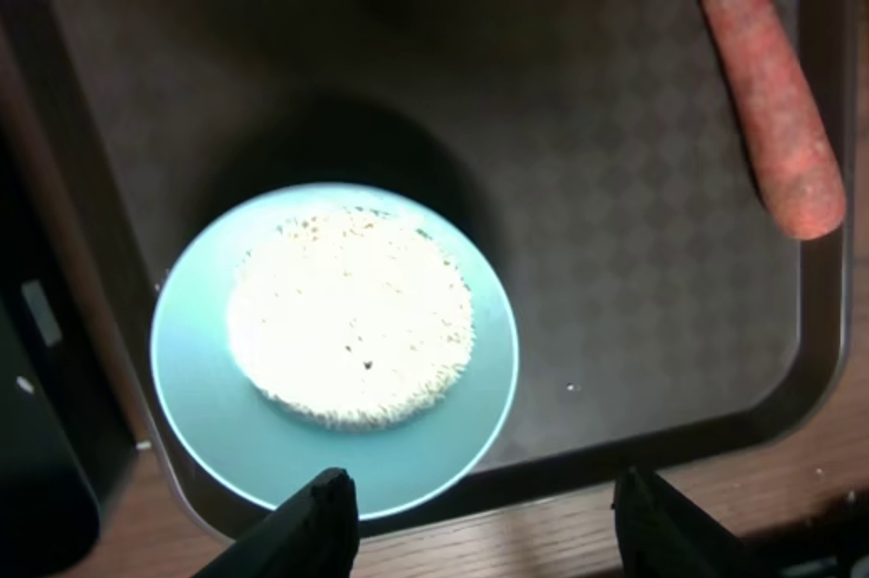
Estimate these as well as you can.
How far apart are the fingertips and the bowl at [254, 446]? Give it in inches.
About 6 inches.
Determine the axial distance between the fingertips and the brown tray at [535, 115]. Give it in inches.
6 inches in the pointing direction.
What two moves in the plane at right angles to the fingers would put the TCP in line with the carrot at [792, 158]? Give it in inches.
Correction is 5 inches right and 1 inch up.
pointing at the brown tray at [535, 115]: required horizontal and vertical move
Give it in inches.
Jog 1 inch right and 2 inches up.
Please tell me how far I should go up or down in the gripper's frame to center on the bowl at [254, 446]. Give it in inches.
You'd move 3 inches down.
